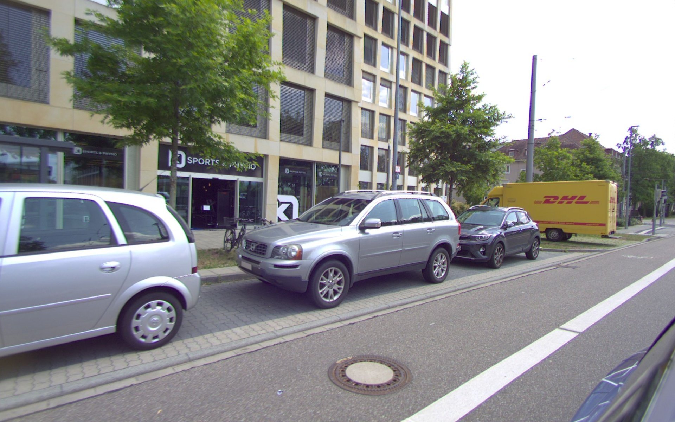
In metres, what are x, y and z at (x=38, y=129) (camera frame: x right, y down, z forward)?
(-9.87, -2.48, 11.70)

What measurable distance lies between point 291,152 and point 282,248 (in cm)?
1325

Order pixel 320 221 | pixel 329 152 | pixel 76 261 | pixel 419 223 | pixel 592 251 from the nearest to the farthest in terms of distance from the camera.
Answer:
pixel 76 261 < pixel 320 221 < pixel 419 223 < pixel 592 251 < pixel 329 152

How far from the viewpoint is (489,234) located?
28.4 feet

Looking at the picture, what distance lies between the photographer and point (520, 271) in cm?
846

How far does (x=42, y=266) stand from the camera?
2.97 m

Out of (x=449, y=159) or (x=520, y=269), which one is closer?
(x=520, y=269)

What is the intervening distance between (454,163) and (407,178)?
2715 centimetres

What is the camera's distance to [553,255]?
11.3 meters

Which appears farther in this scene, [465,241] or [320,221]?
[465,241]

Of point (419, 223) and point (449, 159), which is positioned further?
point (449, 159)

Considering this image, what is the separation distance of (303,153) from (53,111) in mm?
10223

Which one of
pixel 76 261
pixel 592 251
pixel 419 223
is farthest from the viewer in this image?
pixel 592 251

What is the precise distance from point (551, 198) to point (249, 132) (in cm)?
1475

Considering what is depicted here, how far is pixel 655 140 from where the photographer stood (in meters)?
59.9

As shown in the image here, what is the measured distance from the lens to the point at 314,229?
17.3 ft

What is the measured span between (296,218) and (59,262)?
12.9 ft

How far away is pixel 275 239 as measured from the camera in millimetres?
5016

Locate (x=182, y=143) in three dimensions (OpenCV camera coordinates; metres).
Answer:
(-3.63, -1.48, 8.42)

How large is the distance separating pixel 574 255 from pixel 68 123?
1760 centimetres

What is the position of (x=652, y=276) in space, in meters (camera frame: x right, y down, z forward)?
(7.38, 1.55, 8.06)

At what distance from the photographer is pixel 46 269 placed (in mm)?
2979

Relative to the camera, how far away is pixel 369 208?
5849mm
